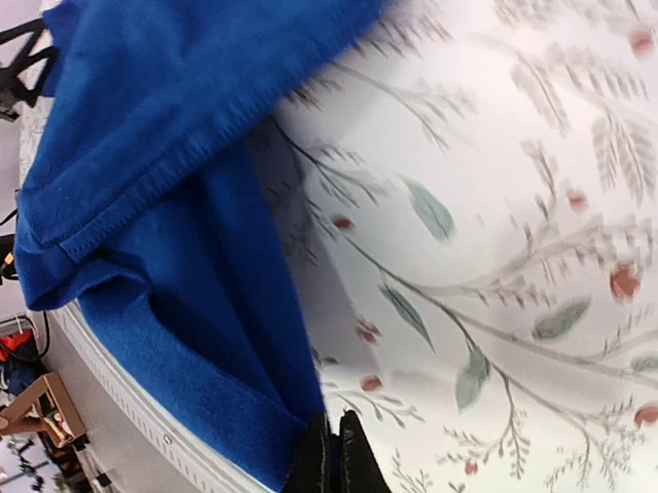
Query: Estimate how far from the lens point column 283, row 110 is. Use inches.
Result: About 5.6 in from the camera.
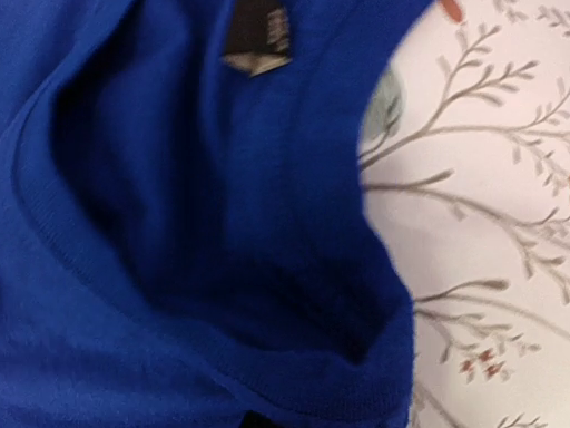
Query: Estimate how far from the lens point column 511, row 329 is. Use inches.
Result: About 3.5 in from the camera.
